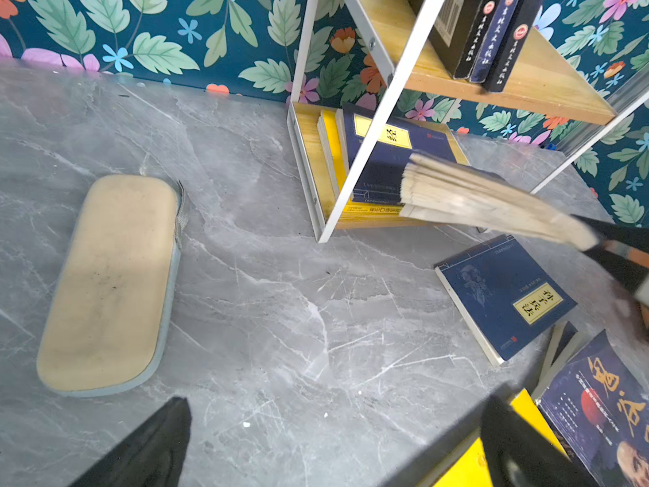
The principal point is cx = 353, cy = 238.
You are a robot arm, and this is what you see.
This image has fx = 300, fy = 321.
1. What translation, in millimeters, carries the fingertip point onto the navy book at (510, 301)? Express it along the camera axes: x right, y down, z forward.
(236, 22, 308)
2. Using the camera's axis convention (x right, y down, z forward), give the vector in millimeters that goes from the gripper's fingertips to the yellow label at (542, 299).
(293, 22, 327)
